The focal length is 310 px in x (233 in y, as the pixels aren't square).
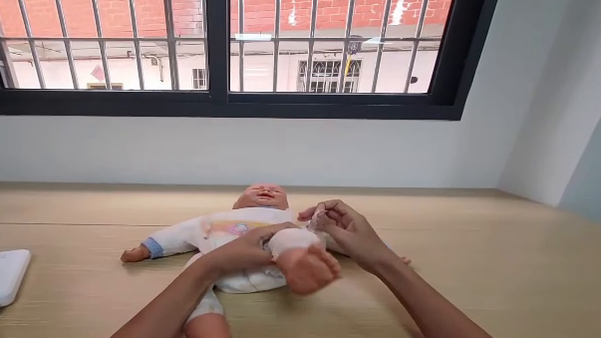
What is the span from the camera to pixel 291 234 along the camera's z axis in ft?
1.179

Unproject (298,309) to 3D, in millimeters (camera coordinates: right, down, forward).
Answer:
(-2, 236, 382)

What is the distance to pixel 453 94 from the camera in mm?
1048

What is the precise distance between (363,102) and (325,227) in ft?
2.512

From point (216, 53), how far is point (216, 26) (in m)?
0.083

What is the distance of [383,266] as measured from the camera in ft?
1.223

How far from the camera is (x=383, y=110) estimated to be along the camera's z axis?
3.558ft

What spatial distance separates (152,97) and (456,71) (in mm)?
887

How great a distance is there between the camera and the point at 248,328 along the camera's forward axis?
0.333 meters

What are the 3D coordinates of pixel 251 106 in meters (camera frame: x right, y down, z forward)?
(-0.152, -0.248, 0.971)

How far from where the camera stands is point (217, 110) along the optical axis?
94.9 centimetres

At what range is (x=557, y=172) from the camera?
1021 mm

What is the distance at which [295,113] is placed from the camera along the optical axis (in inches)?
40.59

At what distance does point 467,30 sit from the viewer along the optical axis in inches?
39.37

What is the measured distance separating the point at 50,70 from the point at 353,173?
21.813 ft

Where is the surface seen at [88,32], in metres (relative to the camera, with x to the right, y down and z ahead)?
(-2.878, -2.446, 4.130)
